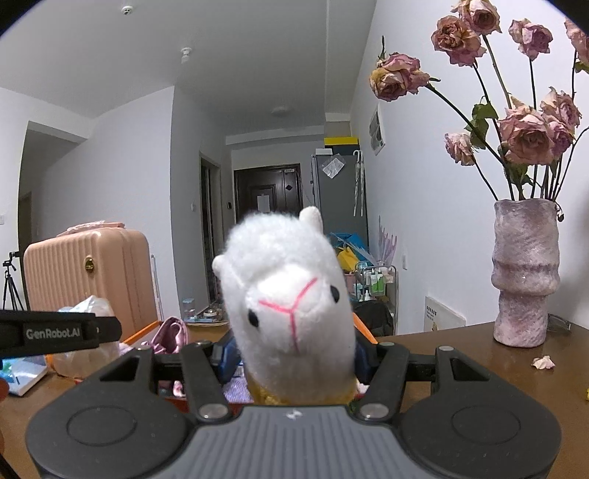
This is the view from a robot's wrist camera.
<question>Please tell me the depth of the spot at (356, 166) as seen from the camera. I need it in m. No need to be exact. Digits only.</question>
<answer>2.74</answer>
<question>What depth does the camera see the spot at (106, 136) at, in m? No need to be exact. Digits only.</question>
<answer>2.40</answer>
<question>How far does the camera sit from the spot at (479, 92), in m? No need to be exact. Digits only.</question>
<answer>0.59</answer>
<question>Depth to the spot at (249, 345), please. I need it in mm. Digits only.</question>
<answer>85</answer>
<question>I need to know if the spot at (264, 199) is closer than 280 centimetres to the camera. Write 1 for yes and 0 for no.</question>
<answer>0</answer>
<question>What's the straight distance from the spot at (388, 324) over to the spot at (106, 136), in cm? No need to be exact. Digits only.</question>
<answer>342</answer>
